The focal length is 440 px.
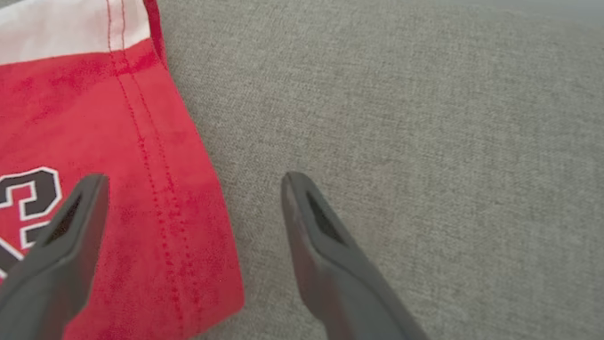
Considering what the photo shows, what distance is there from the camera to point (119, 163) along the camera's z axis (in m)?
0.120

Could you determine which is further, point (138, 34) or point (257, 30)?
point (257, 30)

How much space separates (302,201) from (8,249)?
0.245 feet

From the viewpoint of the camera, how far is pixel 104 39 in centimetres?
14.0

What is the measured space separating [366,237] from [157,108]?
0.076m

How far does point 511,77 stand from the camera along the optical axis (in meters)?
0.175

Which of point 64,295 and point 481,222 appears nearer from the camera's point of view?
point 64,295

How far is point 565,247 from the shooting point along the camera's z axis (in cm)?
14.4

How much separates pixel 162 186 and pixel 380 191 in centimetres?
6.8

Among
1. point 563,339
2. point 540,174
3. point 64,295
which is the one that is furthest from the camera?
point 540,174

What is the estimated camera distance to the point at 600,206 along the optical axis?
151 millimetres

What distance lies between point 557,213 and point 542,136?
0.090 ft

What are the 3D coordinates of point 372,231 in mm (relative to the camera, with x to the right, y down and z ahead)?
(20, 18, 140)

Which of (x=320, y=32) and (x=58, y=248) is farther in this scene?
(x=320, y=32)

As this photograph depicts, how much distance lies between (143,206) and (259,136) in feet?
0.169

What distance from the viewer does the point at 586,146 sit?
0.162 m

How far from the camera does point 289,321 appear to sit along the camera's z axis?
0.126m

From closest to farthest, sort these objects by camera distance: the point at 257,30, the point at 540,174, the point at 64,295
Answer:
the point at 64,295 < the point at 540,174 < the point at 257,30

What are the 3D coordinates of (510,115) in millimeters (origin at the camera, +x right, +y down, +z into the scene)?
(69, -19, 166)

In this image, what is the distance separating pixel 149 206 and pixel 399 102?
0.096 meters

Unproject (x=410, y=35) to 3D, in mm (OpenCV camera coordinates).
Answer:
(42, -54, 183)

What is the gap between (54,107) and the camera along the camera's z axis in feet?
0.417

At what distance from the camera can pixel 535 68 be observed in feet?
0.585
